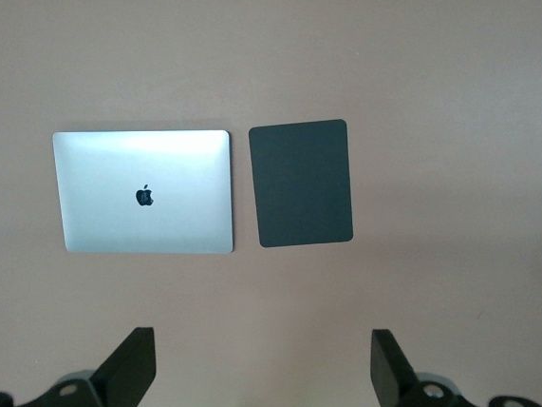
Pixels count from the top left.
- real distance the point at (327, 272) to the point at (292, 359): 0.185 m
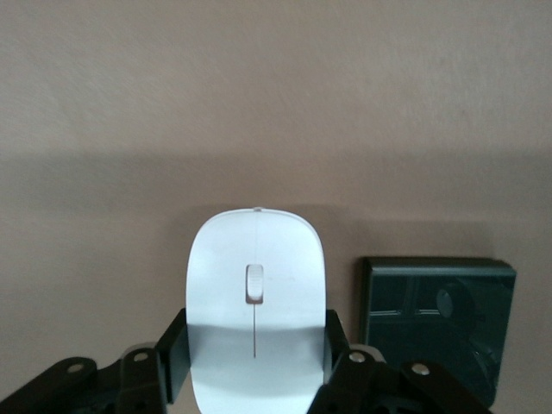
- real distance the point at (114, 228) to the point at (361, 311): 0.137 m
